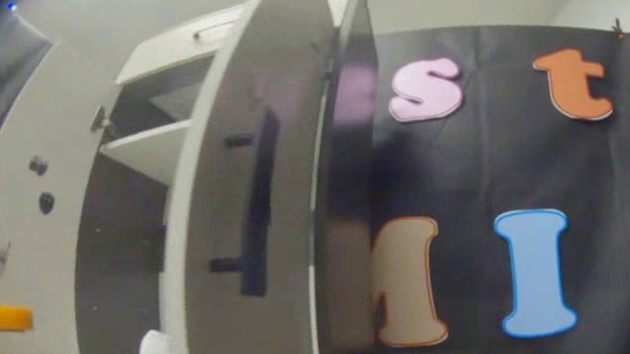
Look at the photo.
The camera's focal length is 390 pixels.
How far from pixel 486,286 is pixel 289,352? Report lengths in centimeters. About 53.2cm.
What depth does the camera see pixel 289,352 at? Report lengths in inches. About 13.5in.
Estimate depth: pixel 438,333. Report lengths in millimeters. About 696mm.
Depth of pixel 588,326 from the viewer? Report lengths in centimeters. About 56.3cm.
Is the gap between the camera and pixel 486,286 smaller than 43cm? No.
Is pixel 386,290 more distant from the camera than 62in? No.
